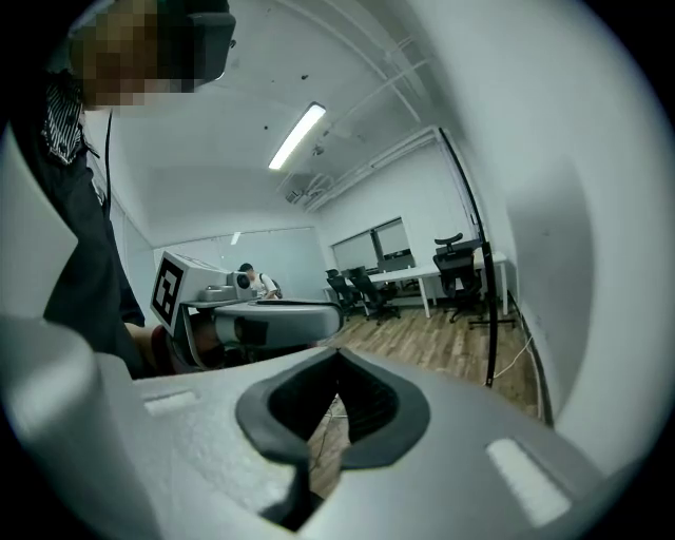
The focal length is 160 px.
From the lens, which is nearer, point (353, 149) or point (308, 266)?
point (353, 149)

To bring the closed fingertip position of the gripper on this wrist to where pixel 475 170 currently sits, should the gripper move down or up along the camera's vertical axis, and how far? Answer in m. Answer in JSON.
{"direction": "up", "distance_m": 1.755}

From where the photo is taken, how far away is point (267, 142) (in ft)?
8.445

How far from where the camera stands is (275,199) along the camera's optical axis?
3907 millimetres

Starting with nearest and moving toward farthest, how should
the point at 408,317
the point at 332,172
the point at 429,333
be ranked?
the point at 429,333
the point at 408,317
the point at 332,172

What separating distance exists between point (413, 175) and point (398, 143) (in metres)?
0.702

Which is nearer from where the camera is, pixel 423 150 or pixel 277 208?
pixel 423 150

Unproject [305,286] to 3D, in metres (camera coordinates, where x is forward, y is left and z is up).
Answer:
(4.111, 0.932, -0.444)

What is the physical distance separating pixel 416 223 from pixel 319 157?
2739mm

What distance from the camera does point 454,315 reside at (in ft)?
6.853

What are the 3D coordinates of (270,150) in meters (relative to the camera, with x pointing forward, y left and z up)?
(2.817, 1.529, 2.600)

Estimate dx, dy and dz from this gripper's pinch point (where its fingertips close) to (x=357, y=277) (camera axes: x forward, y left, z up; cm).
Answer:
(278.6, -30.6, -10.1)

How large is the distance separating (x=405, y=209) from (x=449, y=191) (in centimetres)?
94.8

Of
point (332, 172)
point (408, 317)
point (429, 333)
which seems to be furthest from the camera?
point (332, 172)

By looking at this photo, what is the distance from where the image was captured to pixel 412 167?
273.4 centimetres

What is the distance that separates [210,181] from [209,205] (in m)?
0.601

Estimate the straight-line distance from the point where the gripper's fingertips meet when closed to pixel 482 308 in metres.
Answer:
3.042

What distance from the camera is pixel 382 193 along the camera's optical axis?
3338 millimetres

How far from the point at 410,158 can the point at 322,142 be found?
1911 millimetres

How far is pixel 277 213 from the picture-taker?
12.866 ft

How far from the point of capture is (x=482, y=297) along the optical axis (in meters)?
2.235

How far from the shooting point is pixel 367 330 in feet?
9.192

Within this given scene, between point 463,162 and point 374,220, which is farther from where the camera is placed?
point 374,220

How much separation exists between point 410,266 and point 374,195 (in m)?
1.815

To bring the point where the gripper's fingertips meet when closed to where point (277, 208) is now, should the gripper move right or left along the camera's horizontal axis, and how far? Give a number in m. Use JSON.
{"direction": "left", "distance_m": 1.672}

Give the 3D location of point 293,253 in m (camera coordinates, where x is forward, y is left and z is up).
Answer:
(4.062, 1.234, 0.417)

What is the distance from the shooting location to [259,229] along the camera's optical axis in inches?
139.22
